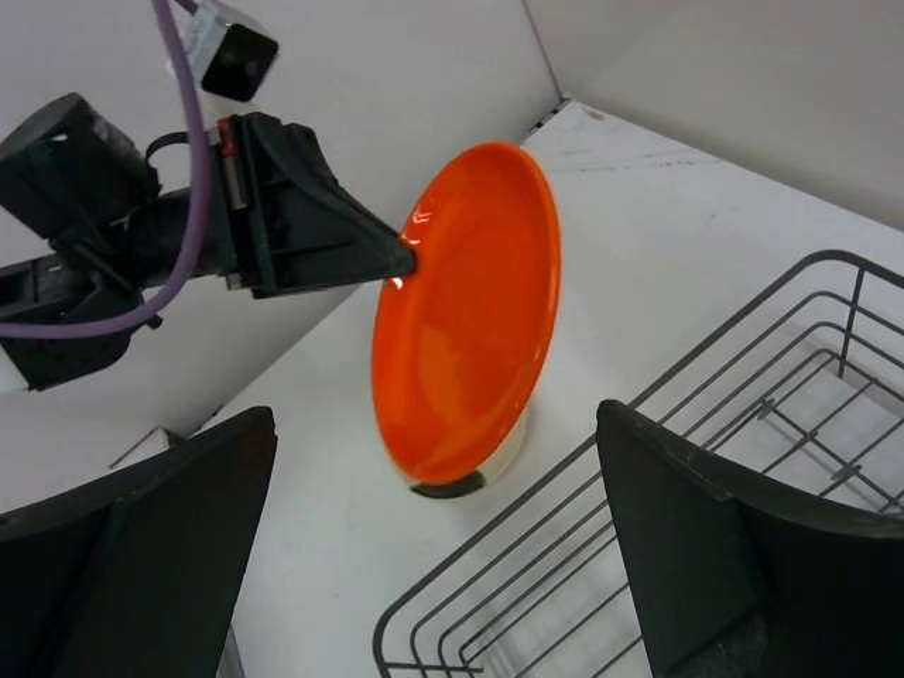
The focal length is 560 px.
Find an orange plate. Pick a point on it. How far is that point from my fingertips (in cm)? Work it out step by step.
Where the fingertips would meet: at (435, 415), depth ≈ 14.9 cm
Orange plate: at (462, 332), depth ≈ 25.9 cm
Forward = object depth − fingertip depth = 25.9 − 14.9 = 11.0 cm
Right of the fingertips ≈ 0.9 cm
Down from the fingertips ≈ -2.4 cm
Straight-line distance = √(forward² + right² + down²) = √(11.0² + 0.9² + (-2.4)²) = 11.3 cm
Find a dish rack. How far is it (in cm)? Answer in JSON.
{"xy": [788, 391], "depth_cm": 42.9}
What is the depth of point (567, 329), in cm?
55.6
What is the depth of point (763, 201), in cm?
53.0
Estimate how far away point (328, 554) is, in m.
0.55
